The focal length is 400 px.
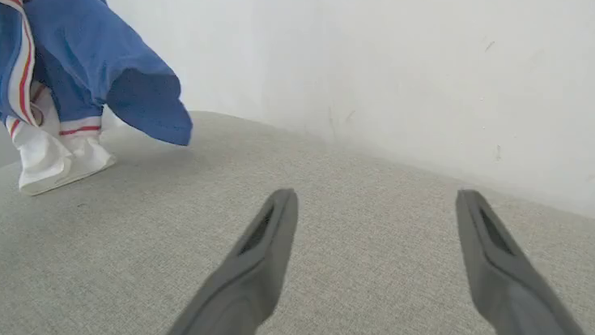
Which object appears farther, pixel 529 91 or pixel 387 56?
pixel 387 56

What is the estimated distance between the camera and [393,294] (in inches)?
10.17

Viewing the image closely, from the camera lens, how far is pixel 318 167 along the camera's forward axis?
442 mm

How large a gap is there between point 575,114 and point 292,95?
43.7cm

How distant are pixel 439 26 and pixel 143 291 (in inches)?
15.86

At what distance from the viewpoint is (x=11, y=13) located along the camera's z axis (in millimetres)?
389

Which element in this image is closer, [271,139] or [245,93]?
[271,139]

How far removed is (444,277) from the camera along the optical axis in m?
0.267

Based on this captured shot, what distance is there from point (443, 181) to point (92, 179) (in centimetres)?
36.5

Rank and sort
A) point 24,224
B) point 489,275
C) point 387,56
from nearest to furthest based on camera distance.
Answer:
point 489,275
point 24,224
point 387,56

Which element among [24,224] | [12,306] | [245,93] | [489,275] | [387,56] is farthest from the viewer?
[245,93]

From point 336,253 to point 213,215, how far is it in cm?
11.9

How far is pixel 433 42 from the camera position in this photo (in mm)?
470

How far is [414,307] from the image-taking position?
9.70 inches

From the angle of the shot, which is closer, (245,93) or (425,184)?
(425,184)

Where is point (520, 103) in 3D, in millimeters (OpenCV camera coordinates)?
(257, -74, 424)

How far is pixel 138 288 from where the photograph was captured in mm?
294

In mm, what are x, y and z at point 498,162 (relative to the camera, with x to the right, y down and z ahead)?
(255, -5, 476)

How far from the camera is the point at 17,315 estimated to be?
0.292 meters

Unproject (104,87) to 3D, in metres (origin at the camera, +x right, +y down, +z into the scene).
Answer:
(-0.169, -0.072, 0.393)

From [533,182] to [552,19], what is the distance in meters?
0.197

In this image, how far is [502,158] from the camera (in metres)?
0.470

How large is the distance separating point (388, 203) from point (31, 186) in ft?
1.123
